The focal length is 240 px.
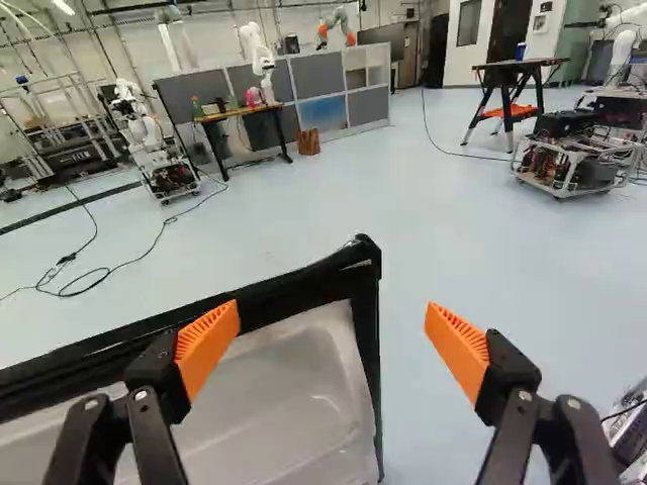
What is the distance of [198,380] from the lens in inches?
5.10

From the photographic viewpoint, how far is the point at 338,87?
3.62 metres

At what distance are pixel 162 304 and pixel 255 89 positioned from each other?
2.64 m

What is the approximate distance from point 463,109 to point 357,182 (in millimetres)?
3668

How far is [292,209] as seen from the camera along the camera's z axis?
215.3cm

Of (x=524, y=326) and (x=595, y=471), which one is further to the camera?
(x=524, y=326)

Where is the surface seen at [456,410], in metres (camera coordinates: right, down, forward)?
(0.402, 0.519, 0.785)

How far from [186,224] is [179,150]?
39.62 inches

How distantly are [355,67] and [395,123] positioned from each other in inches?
46.90

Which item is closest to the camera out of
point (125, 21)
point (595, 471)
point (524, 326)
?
point (595, 471)

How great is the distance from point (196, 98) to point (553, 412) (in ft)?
11.88

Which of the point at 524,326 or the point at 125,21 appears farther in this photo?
the point at 125,21

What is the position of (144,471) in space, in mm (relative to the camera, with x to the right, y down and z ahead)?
(-62, 71, 75)

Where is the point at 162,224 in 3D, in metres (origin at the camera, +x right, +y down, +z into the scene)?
(-1.609, -0.263, 2.248)

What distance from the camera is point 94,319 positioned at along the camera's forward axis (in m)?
1.37

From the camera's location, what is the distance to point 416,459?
698 millimetres

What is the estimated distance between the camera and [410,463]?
2.270 ft

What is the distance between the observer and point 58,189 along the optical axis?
150.15 inches

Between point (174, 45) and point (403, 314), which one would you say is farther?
point (174, 45)

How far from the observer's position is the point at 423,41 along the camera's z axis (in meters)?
7.35

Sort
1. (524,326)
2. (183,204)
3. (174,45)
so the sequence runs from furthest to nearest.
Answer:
(174,45)
(183,204)
(524,326)

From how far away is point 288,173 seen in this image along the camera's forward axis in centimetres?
295.9

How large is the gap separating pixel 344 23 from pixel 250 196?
10.357ft
